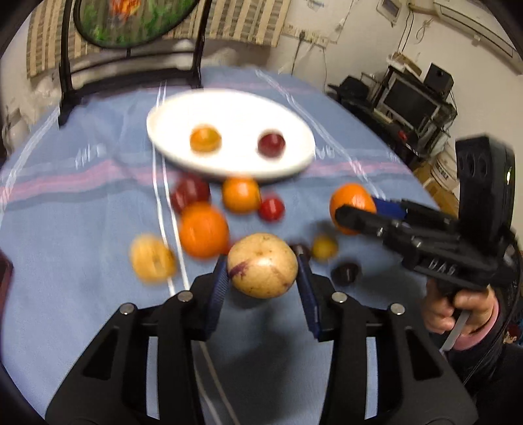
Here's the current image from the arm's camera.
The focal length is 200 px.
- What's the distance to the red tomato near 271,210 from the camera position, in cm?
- about 20.4 cm
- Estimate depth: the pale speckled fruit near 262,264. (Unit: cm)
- about 10.1 cm
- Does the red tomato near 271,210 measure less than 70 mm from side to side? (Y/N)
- Y
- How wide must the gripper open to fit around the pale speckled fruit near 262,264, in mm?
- about 38 mm
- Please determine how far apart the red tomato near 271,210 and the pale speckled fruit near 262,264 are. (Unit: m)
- about 0.107 m
